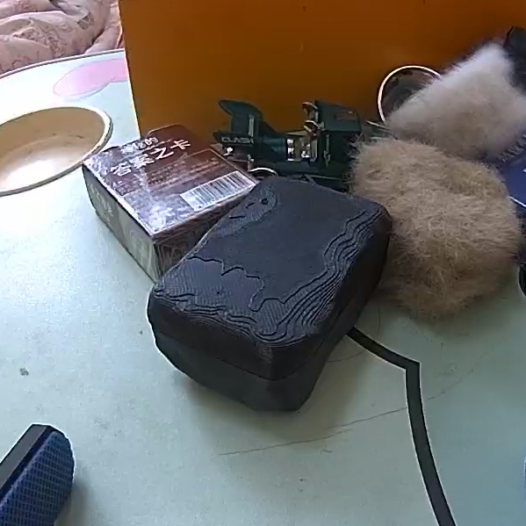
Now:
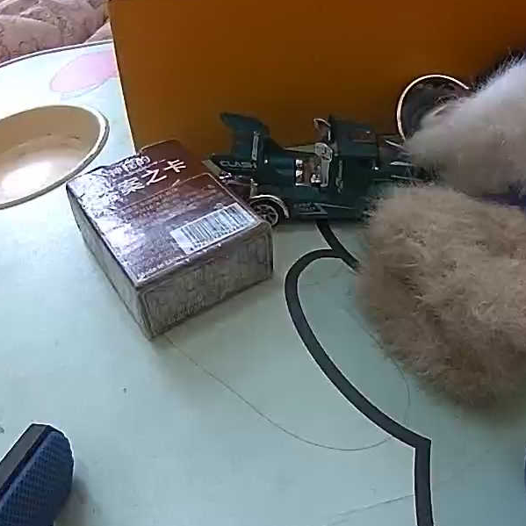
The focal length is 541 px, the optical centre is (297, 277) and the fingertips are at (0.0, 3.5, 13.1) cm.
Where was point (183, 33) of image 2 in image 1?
[184, 30]
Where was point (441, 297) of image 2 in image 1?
[404, 220]
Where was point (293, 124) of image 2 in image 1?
[284, 110]
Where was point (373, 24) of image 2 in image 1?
[355, 19]
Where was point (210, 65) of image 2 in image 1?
[211, 56]
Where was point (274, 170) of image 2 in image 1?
[268, 147]
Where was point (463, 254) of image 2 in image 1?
[423, 187]
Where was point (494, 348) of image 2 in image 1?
[458, 264]
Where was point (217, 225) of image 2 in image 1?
[222, 188]
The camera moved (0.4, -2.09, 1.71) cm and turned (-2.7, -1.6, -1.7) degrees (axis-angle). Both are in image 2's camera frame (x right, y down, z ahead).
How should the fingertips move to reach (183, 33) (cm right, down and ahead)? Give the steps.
Match in image 1: (184, 30)
Lens distortion: too large to triangulate
Depth ≈ 15.5 cm
Right of the camera ≈ -3.6 cm
Down from the camera ≈ -7.7 cm
From the fingertips = (right, down, depth) − fingertips = (-3.6, -7.7, 15.5) − (0.0, 3.5, 13.1) = (-3.6, -11.2, 2.4) cm
Between the fingers? no
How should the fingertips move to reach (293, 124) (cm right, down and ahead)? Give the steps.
Match in image 1: (284, 110)
Lens distortion: small
With the camera's turn undone = (284, 110) rotated by (2.7, 1.6, 1.7) degrees = (304, 82)
Shift in y = 82 − 124 = -42 px
Pixels from centre = 82 − 277 = -195 px
Depth = (focal length × move down − pixels from centre × move ahead) / shift = (541 × (-2.09) − (-195) × 1.71) / (-42) = (-1130.69 − (-333.45)) / (-42) = -797.24 / (-42) = 19.0 cm
Right of the camera ≈ -0.1 cm
Down from the camera ≈ -5.6 cm
From the fingertips = (right, down, depth) − fingertips = (-0.1, -5.6, 19.0) − (0.0, 3.5, 13.1) = (-0.1, -9.1, 5.9) cm
Between the fingers? no
